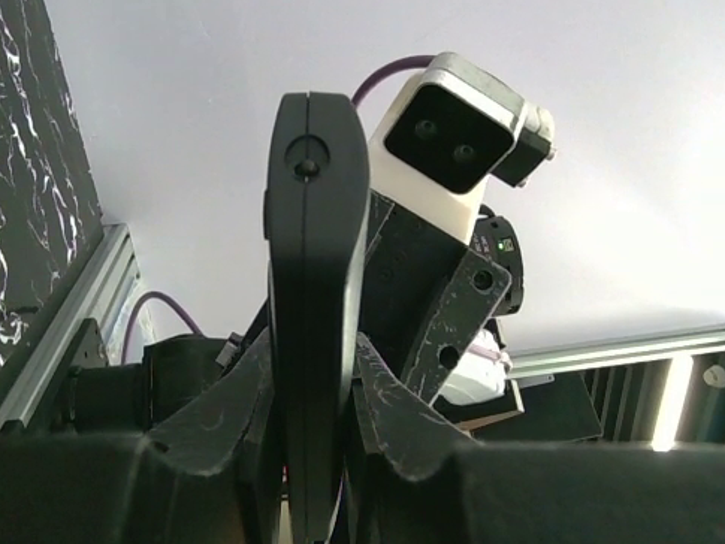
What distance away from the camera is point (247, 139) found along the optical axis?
0.717m

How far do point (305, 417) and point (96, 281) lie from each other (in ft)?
1.900

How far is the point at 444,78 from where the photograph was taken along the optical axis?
215 mm

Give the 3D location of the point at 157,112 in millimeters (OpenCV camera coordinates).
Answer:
(-247, -192, 682)

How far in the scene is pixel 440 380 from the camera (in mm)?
210

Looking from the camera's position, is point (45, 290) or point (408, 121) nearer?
point (408, 121)

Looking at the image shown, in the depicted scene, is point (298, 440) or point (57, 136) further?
point (57, 136)

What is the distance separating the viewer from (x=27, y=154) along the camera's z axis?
47.1 centimetres

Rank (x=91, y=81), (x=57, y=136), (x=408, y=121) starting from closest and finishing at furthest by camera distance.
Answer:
(x=408, y=121)
(x=57, y=136)
(x=91, y=81)

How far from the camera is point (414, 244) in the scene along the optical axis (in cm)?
23.2

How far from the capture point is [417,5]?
67.4cm

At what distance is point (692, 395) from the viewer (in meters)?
2.916

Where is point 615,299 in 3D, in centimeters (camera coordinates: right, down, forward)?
(38.4, 4.2, 91.7)

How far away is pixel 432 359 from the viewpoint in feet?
0.693

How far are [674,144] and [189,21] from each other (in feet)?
2.115

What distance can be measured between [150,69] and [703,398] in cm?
297.9

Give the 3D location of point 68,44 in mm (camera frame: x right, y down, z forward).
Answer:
(-327, -254, 618)

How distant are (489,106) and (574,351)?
0.798 meters

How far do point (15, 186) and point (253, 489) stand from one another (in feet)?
1.517

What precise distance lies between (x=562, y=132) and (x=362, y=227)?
76.2 centimetres

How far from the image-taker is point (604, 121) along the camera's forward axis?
774 millimetres

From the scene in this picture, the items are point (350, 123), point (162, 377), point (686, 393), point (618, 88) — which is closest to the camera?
point (350, 123)

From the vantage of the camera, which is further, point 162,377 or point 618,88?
point 618,88
